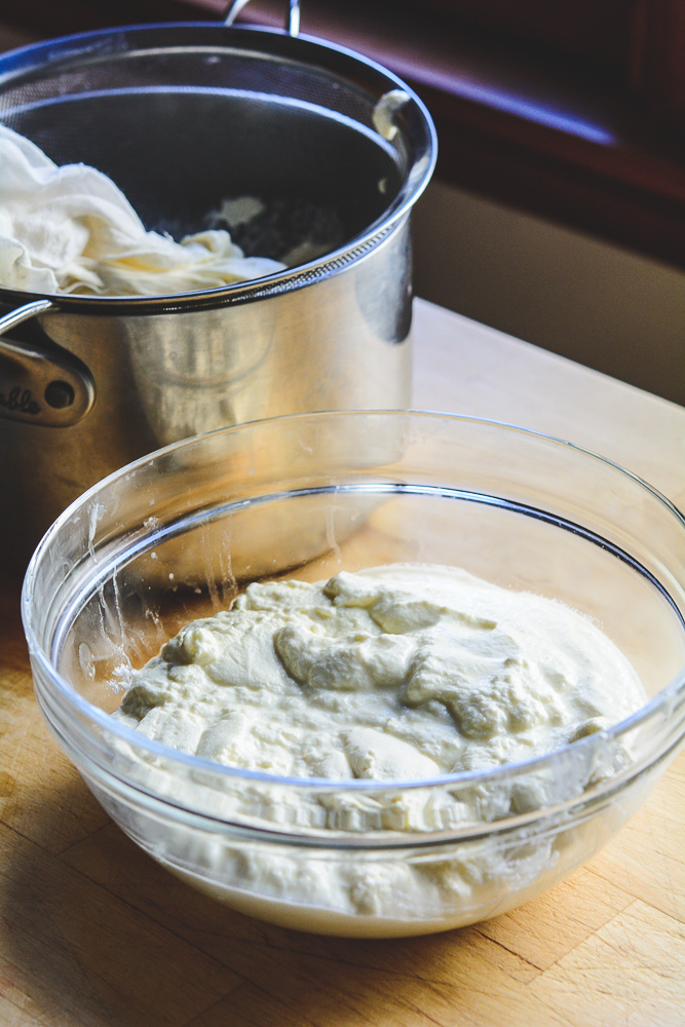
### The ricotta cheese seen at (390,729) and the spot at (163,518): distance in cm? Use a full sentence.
From the ricotta cheese seen at (390,729) to the spot at (163,518) it is 14.9 centimetres.

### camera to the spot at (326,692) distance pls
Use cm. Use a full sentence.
The range from the camera to the spot at (326,692) is 52.2 centimetres.

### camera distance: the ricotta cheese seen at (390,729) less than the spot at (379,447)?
Yes

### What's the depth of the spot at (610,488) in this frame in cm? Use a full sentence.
Looking through the camera, the spot at (610,488) is about 57.7 centimetres away.

